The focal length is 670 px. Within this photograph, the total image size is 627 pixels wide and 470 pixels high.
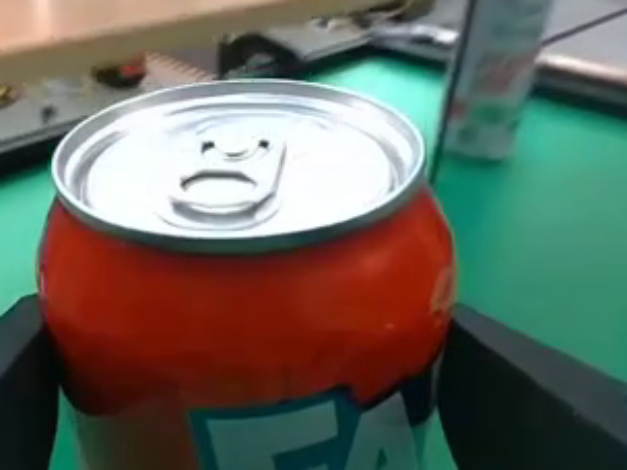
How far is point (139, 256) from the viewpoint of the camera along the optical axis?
0.077 m

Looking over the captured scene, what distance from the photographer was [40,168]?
43.2 cm

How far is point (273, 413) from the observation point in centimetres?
8.1

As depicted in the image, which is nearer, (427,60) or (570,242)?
(570,242)

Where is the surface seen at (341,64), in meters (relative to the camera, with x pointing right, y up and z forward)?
(0.026, 0.175, 0.701)

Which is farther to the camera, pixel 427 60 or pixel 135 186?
pixel 427 60

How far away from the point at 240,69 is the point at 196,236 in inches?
22.16

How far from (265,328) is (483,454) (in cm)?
3.6

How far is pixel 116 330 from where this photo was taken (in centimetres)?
7.8

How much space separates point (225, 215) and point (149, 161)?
0.018 metres

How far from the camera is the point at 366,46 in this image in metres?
0.736

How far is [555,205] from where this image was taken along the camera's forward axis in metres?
0.472

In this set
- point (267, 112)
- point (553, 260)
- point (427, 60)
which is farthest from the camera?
point (427, 60)

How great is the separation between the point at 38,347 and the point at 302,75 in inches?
23.60

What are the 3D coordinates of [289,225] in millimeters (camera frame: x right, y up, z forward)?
(-3, 1, 77)

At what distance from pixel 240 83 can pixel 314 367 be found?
5.3 centimetres

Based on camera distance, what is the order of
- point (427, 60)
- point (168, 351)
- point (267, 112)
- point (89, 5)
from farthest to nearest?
point (427, 60) → point (89, 5) → point (267, 112) → point (168, 351)

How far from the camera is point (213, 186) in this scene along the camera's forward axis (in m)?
0.086

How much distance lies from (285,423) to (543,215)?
0.405m

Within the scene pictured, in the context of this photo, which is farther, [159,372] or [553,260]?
[553,260]

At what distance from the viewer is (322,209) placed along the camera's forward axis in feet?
0.272

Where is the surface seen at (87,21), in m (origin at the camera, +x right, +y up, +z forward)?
(-0.075, 0.072, 0.213)

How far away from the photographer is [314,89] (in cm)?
10.8
